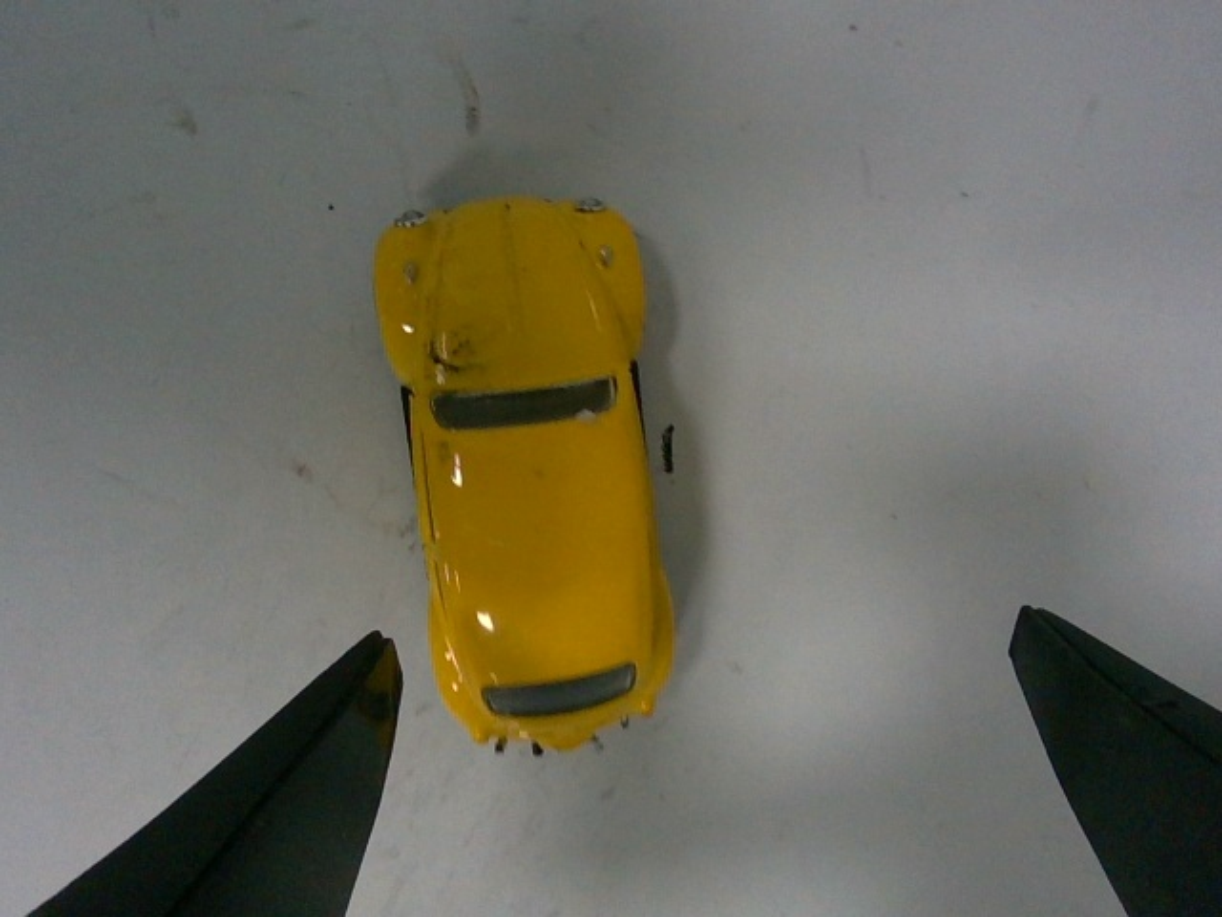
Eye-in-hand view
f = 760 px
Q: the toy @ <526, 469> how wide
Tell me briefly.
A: The toy @ <526, 469> has a width of 3.9 cm.
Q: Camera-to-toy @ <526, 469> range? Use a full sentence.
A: From where the picture was taken, the toy @ <526, 469> is about 12.0 cm away.
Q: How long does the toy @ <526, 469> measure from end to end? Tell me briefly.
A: Lengthwise, the toy @ <526, 469> comes in at around 9.5 cm.
